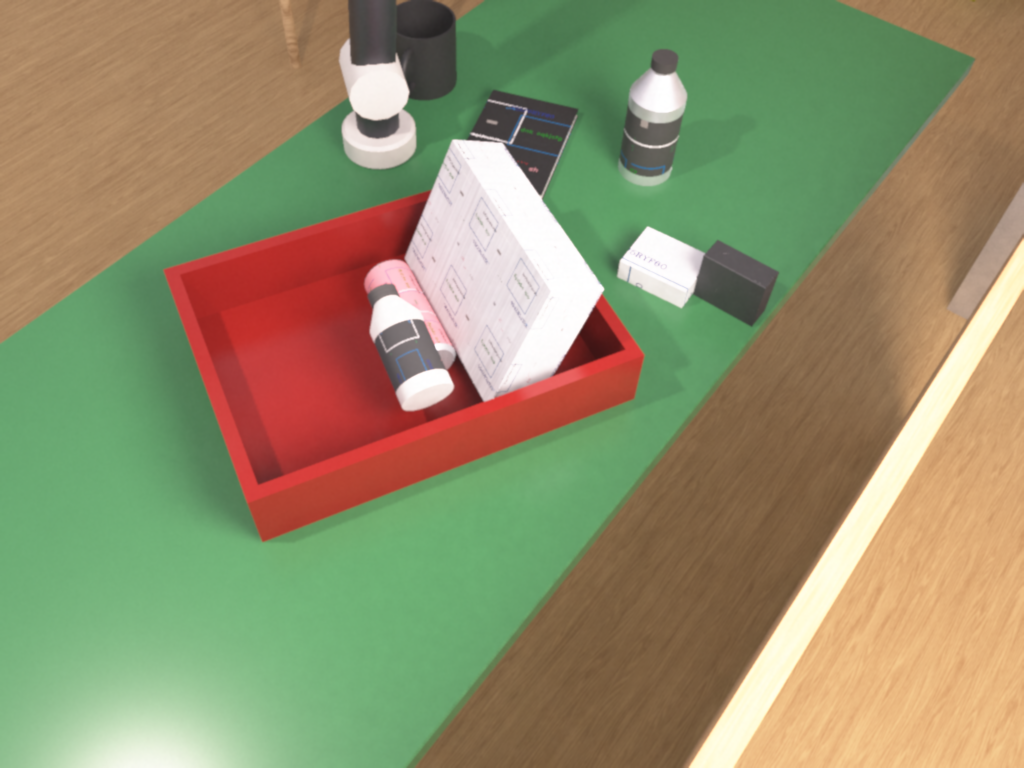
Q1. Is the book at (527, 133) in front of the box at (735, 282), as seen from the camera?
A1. nope

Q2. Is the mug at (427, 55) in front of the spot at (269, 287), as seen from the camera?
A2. nope

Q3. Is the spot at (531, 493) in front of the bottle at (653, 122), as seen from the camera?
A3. yep

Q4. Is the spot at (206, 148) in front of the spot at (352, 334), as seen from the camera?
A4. nope

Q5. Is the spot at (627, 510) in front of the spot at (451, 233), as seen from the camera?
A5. nope

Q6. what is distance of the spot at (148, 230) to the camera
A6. About 2252 millimeters.

